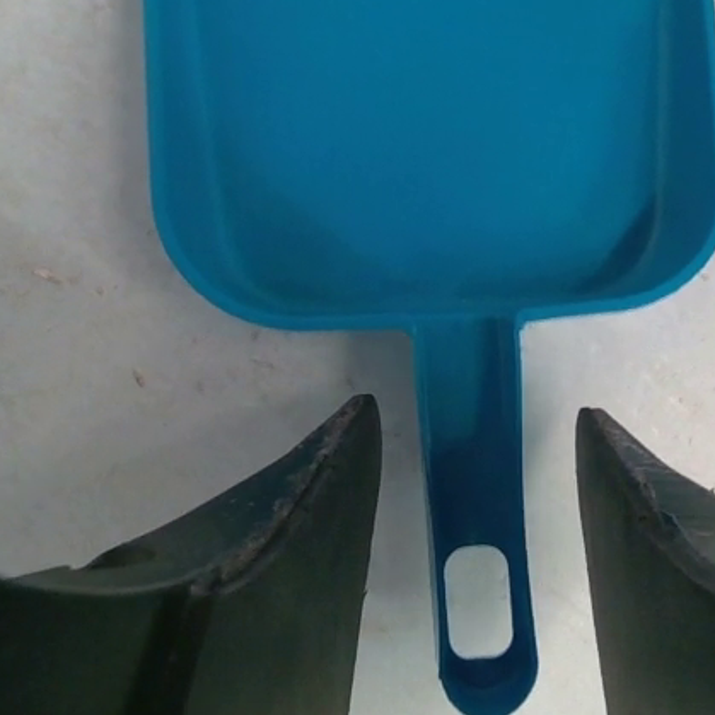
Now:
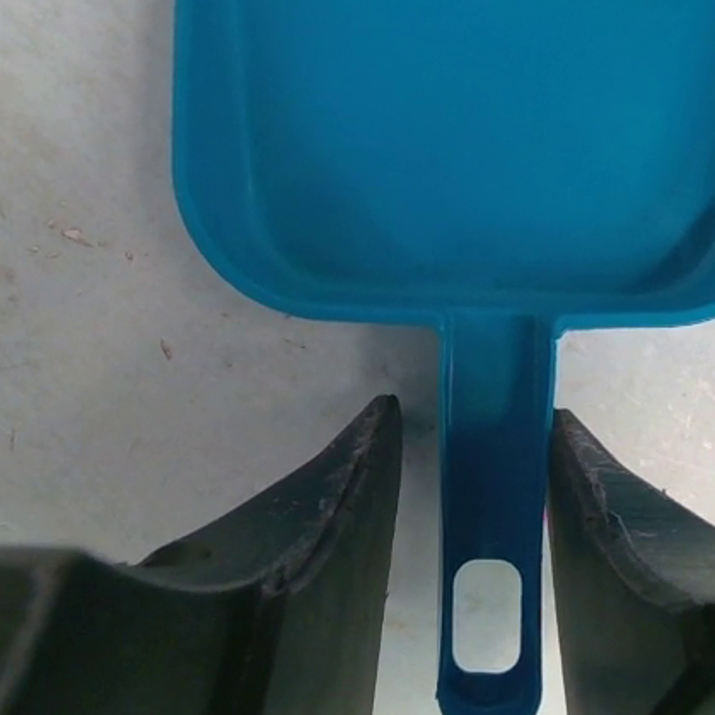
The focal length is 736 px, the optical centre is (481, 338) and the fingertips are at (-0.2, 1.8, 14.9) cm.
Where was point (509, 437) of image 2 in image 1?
[483, 433]
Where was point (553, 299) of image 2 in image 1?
[511, 302]
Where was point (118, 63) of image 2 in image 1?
[84, 114]
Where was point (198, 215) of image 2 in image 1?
[175, 237]
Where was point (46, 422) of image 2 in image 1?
[21, 456]
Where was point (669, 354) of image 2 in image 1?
[612, 350]
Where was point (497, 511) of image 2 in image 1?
[480, 500]
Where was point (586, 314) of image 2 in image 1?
[544, 307]
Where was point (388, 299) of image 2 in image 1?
[359, 310]
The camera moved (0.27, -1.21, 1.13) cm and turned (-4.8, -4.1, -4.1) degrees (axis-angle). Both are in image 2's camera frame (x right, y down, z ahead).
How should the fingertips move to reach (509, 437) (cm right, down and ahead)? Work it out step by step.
In image 1: (483, 433)
Lens distortion: small
Corrected for the turn = (483, 433) rotated by (4.8, 4.1, 4.1) degrees = (531, 373)
Parallax in y = 373 - 437 = -64 px
Pixels from centre = 373 - 338 = 35 px
Depth = (focal length * move down - pixels from centre * move ahead) / parallax = (736 * (-1.21) - 35 * 1.13) / (-64) = (-890.56 - 39.55) / (-64) = -930.11 / (-64) = 14.5 cm
Right of the camera = (x - centre x) * depth / focal length = (509 - 481) * 14.5 / 736 = 0.6 cm
Down from the camera = (y - centre y) * depth / focal length = (437 - 338) * 14.5 / 736 = 2.0 cm
Offset = (right, down, depth) - fingertips = (0.6, 2.0, 14.5) - (-0.2, 1.8, 14.9) = (0.8, 0.2, -0.4) cm
If I closed now, would that point be between the fingertips? yes
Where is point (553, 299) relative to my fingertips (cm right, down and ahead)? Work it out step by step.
In image 1: (511, 302)
Lens distortion: small
Corrected for the turn = (511, 302) rotated by (4.8, 4.1, 4.1) degrees = (569, 244)
Parallax in y = 244 - 299 = -55 px
Pixels from centre = 244 - 338 = -94 px
Depth = (focal length * move down - pixels from centre * move ahead) / parallax = (736 * (-1.21) - (-94) * 1.13) / (-55) = (-890.56 - (-106.22)) / (-55) = -784.34 / (-55) = 14.3 cm
Right of the camera = (x - centre x) * depth / focal length = (553 - 481) * 14.3 / 736 = 1.4 cm
Down from the camera = (y - centre y) * depth / focal length = (299 - 338) * 14.3 / 736 = -0.8 cm
Offset = (right, down, depth) - fingertips = (1.4, -0.8, 14.3) - (-0.2, 1.8, 14.9) = (1.6, -2.6, -0.6) cm
If I closed now, would that point be between the fingertips? no
